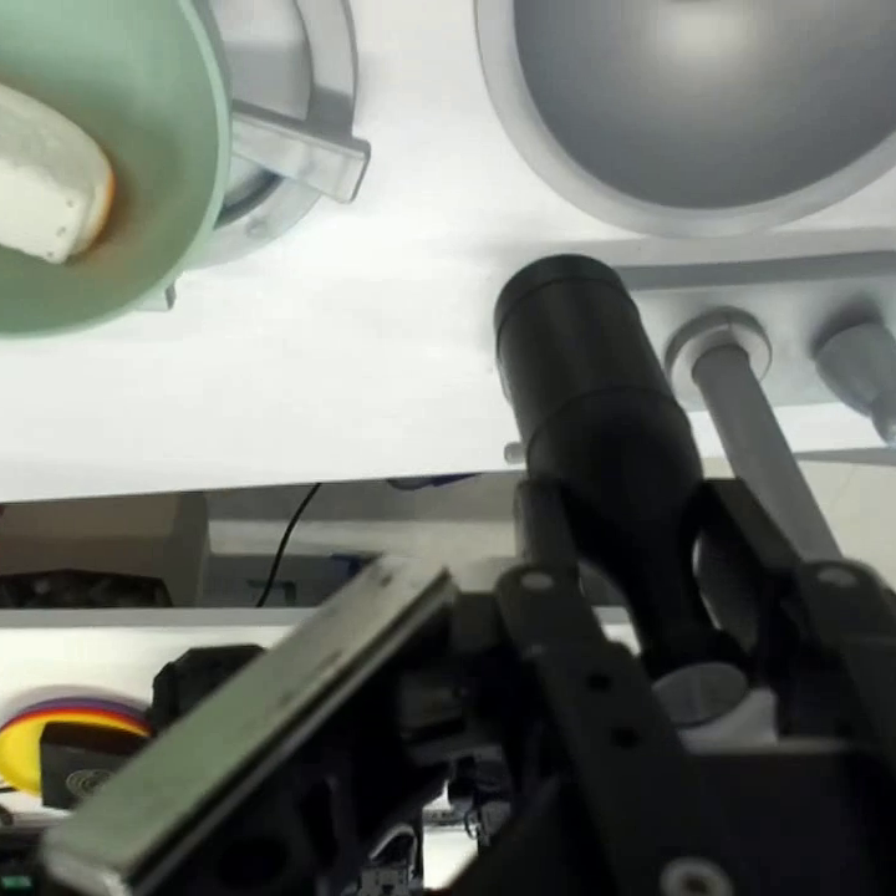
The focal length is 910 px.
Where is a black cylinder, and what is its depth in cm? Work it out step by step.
Position in the image: (600, 418)
Endpoints: (557, 489), (690, 429)
Span in pixels = sqrt((690 - 557)**2 + (489 - 429)**2) = 146 px
Actual span ~ 2.8 cm
Depth = focal length * actual span / span in pixels = 910 * 2.8 / 146 = 17.5 cm
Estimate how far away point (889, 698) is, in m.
0.09
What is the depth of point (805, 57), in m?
0.28
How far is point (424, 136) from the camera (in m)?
0.29
